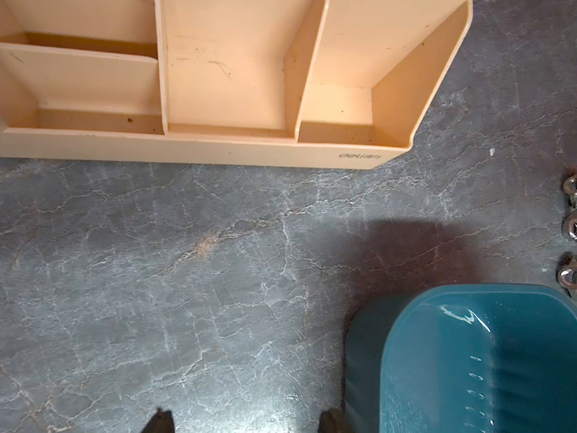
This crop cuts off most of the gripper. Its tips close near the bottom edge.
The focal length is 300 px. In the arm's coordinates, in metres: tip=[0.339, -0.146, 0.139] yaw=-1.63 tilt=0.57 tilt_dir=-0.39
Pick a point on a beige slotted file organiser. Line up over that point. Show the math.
Beige slotted file organiser: pixel (296, 76)
Where the gripper would land: (210, 339)
Gap right in the picture ~ 0.046 m
Gap up in the picture ~ 0.155 m
Picture right, in the arm's axes = (cos(yaw), sin(yaw)) = (cos(-1.63), sin(-1.63)) = (-0.059, -0.998)
Picture up, in the arm's axes = (-sin(yaw), cos(yaw)) = (0.998, -0.059)
Move = gap right * picture right + gap up * picture up = 0.046 * (-0.059, -0.998) + 0.155 * (0.998, -0.059) = (0.152, -0.055) m
Goal = tip + move = (0.339, -0.146) + (0.152, -0.055) = (0.491, -0.201) m
Length of the move = sqrt(0.152**2 + (-0.055)**2) = 0.162 m
Lined up to begin with (within 0.02 m)? 0.162 >= 0.02, so no
